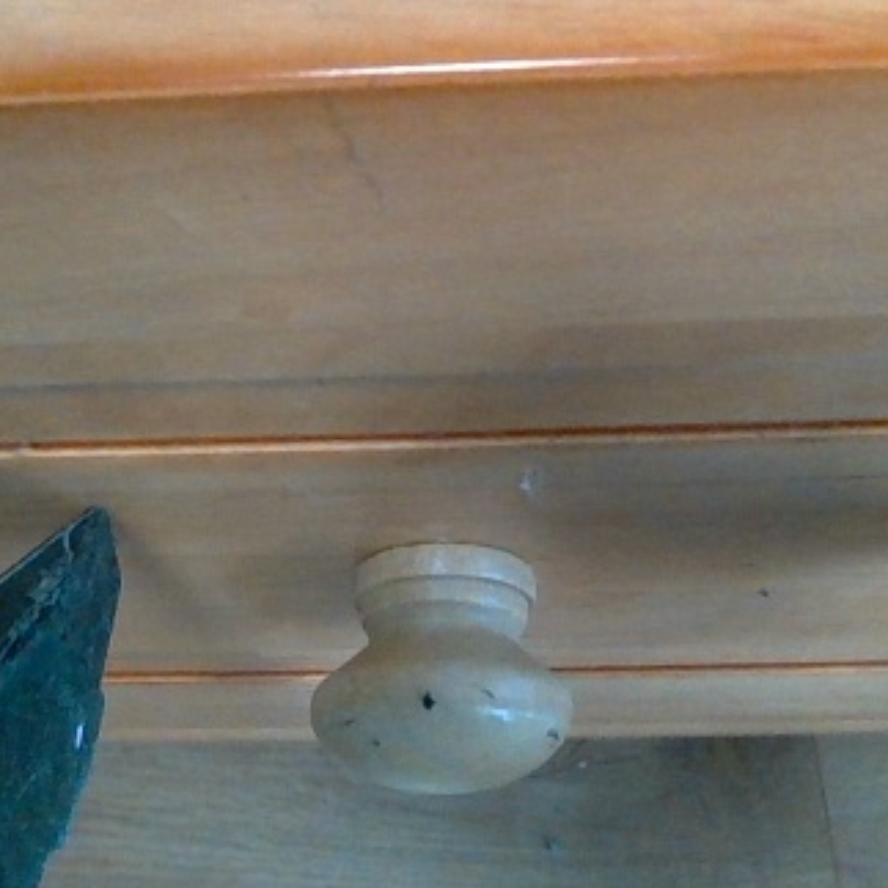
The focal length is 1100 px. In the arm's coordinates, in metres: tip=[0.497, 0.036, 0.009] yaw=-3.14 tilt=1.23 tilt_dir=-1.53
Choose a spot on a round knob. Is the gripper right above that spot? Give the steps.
Round knob: pixel (444, 710)
Spot straight below the gripper: (541, 536)
Offset right in the image ≈ -0.009 m
Offset up in the image ≈ -0.016 m
Image right, in the arm's axes = (cos(yaw), sin(yaw)) = (cos(-3.14), sin(-3.14)) = (-1.000, -0.002)
Image up, in the arm's axes = (-sin(yaw), cos(yaw)) = (0.002, -1.000)
Move = offset right * image right + offset up * image up = -0.009 * (-1.000, -0.002) + (-0.016) * (0.002, -1.000) = (0.009, 0.016) m
New position = tip + move = (0.497, 0.036) + (0.009, 0.016) = (0.506, 0.052) m
Length of the move = sqrt(0.009^2 + 0.016^2) = 0.018 m
Lined up (within 0.02 m)? 0.018 < 0.02, so yes
